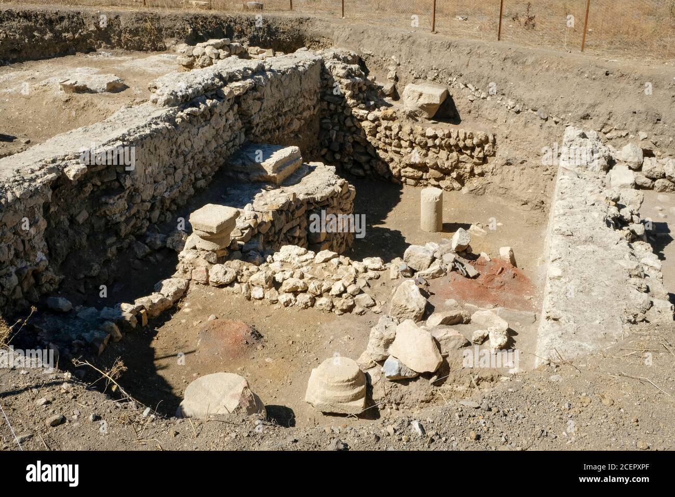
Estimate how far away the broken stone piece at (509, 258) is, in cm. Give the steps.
Endpoints: (507, 246), (513, 266)
Physical size ≈ 34.3 cm
Size in pixels = √((513 − 507)² + (266 − 246)²) = 21 px
Focal length ≈ 590 px
Depth = focal length × physical size / size in pixels = 590 × 34.3 / 21 = 963.7 cm
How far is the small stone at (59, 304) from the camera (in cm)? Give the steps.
Endpoints: (46, 303), (73, 305)
Physical size ≈ 29.4 cm
Size in pixels = √((73 − 46)² + (305 − 303)²) = 27 px
Depth = focal length × physical size / size in pixels = 590 × 29.4 / 27 = 642.4 cm
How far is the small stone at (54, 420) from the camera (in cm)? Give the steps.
Endpoints: (45, 424), (64, 416)
Physical size ≈ 15.1 cm
Size in pixels = √((64 − 45)² + (424 − 416)²) = 21 px
Depth = focal length × physical size / size in pixels = 590 × 15.1 / 21 = 424.2 cm
